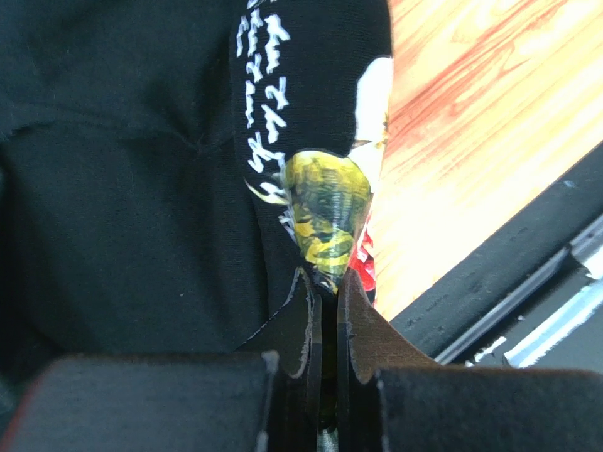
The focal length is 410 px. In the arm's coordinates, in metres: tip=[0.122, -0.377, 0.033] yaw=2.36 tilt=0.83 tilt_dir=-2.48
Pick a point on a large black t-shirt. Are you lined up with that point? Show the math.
Large black t-shirt: pixel (134, 211)
Going straight down, the gripper lands at: (324, 272)
Offset right in the image ≈ -0.076 m
Offset up in the image ≈ 0.025 m
Image right, in the arm's axes = (cos(yaw), sin(yaw)) = (cos(2.36), sin(2.36)) = (-0.710, 0.704)
Image up, in the arm's axes = (-sin(yaw), cos(yaw)) = (-0.704, -0.710)
Move = offset right × image right + offset up × image up = -0.076 × (-0.710, 0.704) + 0.025 × (-0.704, -0.710) = (0.036, -0.071) m
Target = tip + move = (0.122, -0.377) + (0.036, -0.071) = (0.158, -0.448) m
Length of the move = √(0.036² + (-0.071)²) = 0.080 m
Lined up (within 0.02 m)? 0.080 ≥ 0.02, so no
